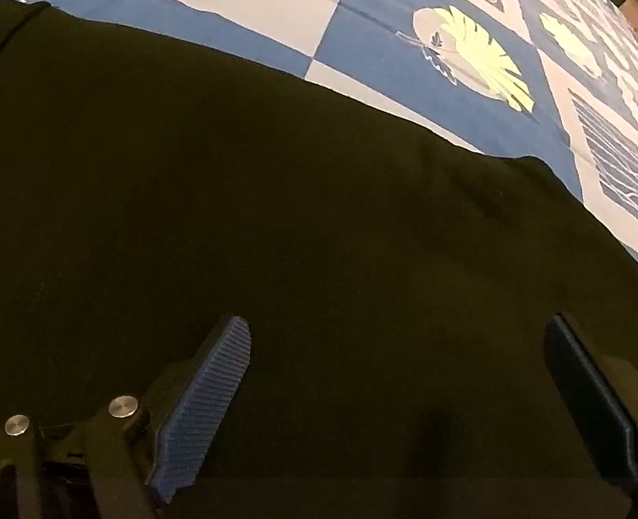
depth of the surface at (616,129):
0.41 meters
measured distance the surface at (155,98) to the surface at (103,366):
0.10 meters
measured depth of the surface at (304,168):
0.16 meters
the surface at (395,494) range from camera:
0.11 meters
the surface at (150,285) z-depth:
0.12 meters
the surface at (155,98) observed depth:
0.14 meters
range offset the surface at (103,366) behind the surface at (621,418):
0.05 meters
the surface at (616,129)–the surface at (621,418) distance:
0.50 meters
